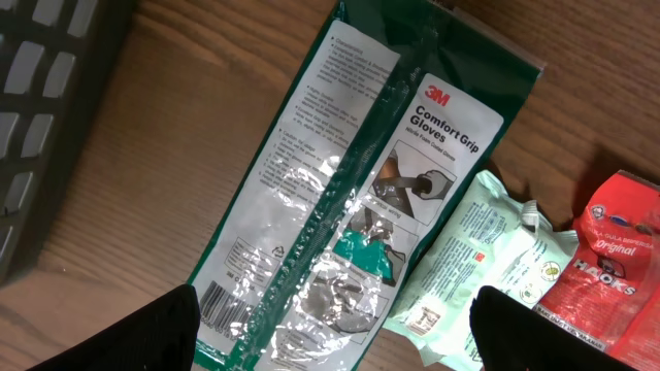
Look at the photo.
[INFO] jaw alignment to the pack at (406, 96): right 4.7 cm, then up 3.0 cm
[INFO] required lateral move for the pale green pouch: right
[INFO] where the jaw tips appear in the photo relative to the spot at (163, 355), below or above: above
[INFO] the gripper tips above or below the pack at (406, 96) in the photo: below
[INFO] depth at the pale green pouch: 21.3 cm
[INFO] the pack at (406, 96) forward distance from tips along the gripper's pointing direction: 14.4 cm
